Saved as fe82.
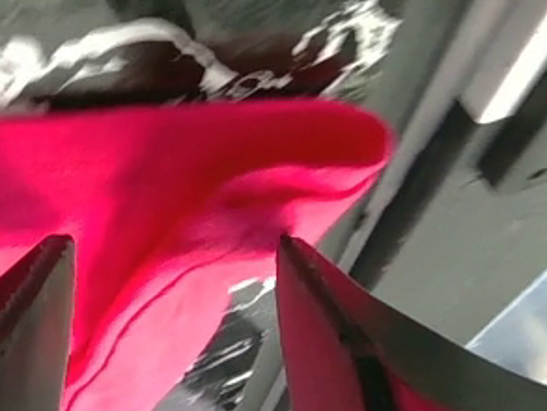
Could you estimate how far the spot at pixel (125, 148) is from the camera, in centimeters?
13.8
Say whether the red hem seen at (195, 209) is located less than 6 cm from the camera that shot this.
no
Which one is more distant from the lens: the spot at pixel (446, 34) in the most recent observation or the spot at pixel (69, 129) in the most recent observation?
spot at pixel (446, 34) in the most recent observation
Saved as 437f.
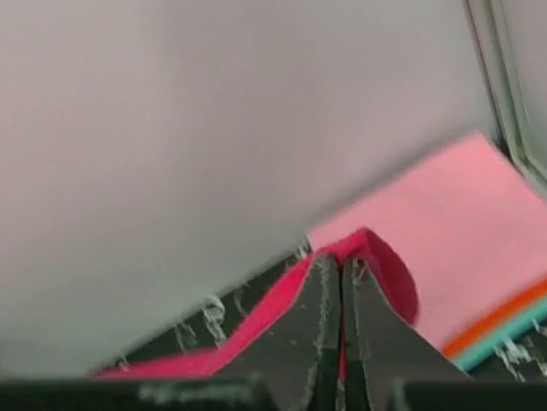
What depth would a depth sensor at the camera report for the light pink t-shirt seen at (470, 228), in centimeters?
65.1
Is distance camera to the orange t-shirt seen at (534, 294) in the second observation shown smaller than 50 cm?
no
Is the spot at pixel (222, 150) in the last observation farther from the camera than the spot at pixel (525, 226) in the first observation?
yes
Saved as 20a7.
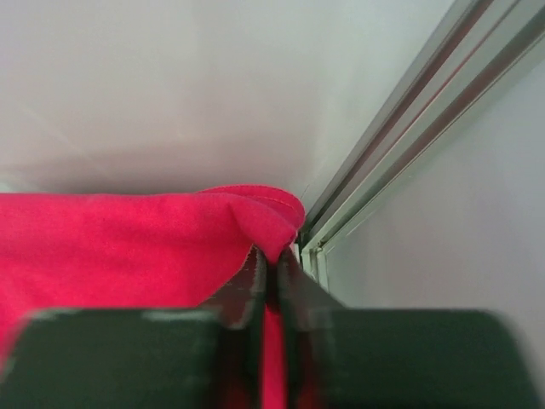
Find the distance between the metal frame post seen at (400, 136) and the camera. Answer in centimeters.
18.5
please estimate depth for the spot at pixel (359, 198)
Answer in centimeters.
25.1
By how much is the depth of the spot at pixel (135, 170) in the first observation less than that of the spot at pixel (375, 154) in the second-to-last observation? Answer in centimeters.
59.4
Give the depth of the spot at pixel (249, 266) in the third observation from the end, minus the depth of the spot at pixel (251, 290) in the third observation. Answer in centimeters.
9.4
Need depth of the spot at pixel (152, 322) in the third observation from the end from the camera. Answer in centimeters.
19.5
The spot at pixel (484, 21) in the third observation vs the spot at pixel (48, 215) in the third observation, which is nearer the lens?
spot at pixel (484, 21) in the third observation
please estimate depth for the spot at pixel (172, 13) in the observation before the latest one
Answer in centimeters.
54.4
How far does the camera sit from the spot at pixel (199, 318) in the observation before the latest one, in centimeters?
81.2
